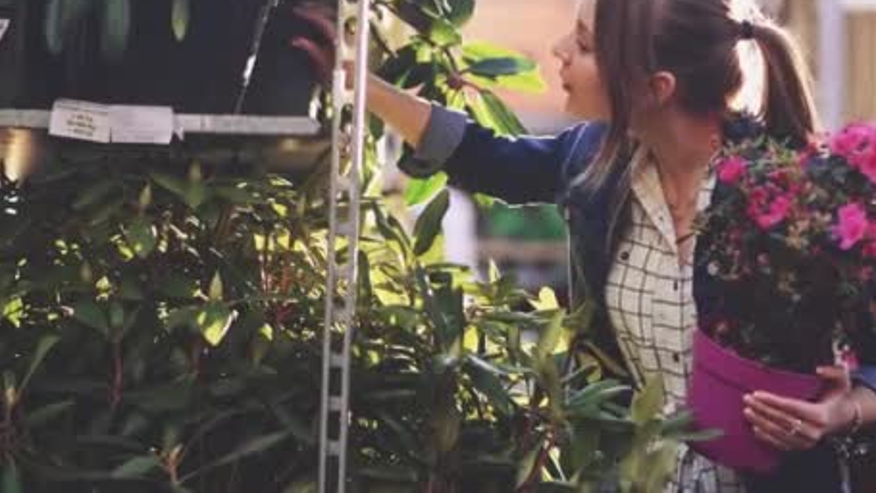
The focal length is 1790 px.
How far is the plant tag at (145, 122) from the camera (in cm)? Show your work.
Opposite edges: (110, 123), (174, 125)
Actual size: about 7.5 cm
Size in pixels = sqrt((174 - 110)^2 + (125 - 123)^2) = 64 px
Distance = focal length * actual size / size in pixels = 1790 * 7.5 / 64 = 209.8 cm
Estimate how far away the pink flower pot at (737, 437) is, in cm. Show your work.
Opposite edges: (692, 343), (823, 392)
Actual size: about 16.9 cm
Size in pixels = sqrt((823 - 692)^2 + (392 - 343)^2) = 140 px
Distance = focal length * actual size / size in pixels = 1790 * 16.9 / 140 = 216.1 cm
